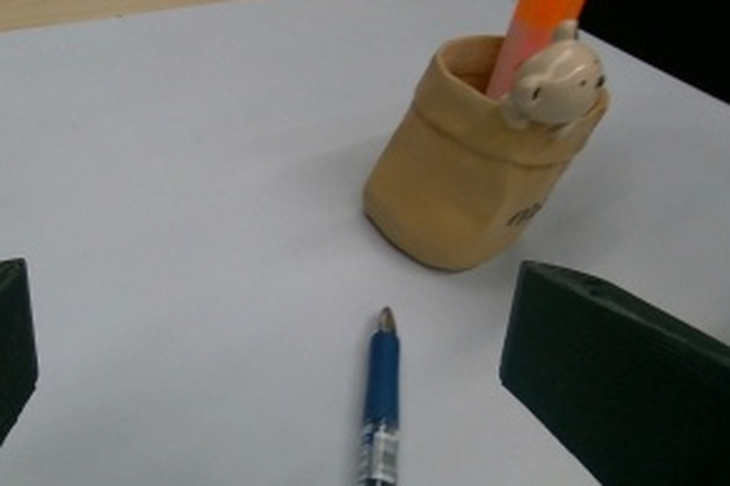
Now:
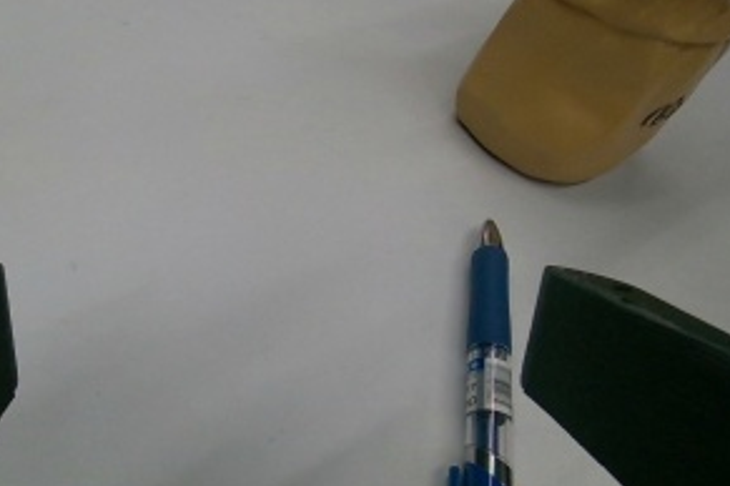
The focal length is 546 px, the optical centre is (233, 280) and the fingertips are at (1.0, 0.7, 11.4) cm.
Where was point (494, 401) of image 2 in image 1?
[381, 471]
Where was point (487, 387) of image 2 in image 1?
[375, 458]
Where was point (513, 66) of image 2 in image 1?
[403, 175]
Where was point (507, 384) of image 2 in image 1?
[393, 455]
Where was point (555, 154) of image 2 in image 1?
[443, 246]
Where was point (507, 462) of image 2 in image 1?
out of view
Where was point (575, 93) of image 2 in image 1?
[452, 200]
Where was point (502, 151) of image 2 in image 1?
[402, 243]
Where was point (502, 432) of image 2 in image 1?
out of view
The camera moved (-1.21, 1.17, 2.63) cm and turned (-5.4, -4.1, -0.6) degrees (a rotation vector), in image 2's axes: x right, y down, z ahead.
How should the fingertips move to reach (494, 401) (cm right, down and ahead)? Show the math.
Same point in image 1: (381, 471)
Lens distortion: small
With the camera's turn undone = (381, 471) rotated by (5.4, 4.1, 0.6) degrees = (417, 420)
Shift in x = 417 - 494 = -77 px
Pixels from centre = 417 - 233 = 184 px
Depth = (focal length * move right - pixels from centre * move ahead) / shift = (546 * (-1.21) - 184 * 2.63) / (-77) = (-660.66 - 483.92) / (-77) = -1144.58 / (-77) = 14.9 cm
Right of the camera = (x - centre x) * depth / focal length = (494 - 233) * 14.9 / 546 = 7.1 cm
Down from the camera = (y - centre y) * depth / focal length = (401 - 280) * 14.9 / 546 = 3.3 cm
Offset = (right, down, depth) - fingertips = (7.1, 3.3, 14.9) - (1.0, 0.7, 11.4) = (6.1, 2.6, 3.5) cm
Would the fingertips close on that exact spot? no
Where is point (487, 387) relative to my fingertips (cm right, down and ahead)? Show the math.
Same point in image 1: (375, 458)
Lens distortion: small
With the camera's turn undone = (375, 458) rotated by (5.4, 4.1, 0.6) degrees = (412, 407)
Shift in x = 412 - 487 = -75 px
Pixels from centre = 412 - 233 = 179 px
Depth = (focal length * move right - pixels from centre * move ahead) / shift = (546 * (-1.21) - 179 * 2.63) / (-75) = (-660.66 - 470.77) / (-75) = -1131.43 / (-75) = 15.1 cm
Right of the camera = (x - centre x) * depth / focal length = (487 - 233) * 15.1 / 546 = 7.0 cm
Down from the camera = (y - centre y) * depth / focal length = (387 - 280) * 15.1 / 546 = 3.0 cm
Offset = (right, down, depth) - fingertips = (7.0, 3.0, 15.1) - (1.0, 0.7, 11.4) = (6.0, 2.3, 3.7) cm
Would the fingertips close on that exact spot? no
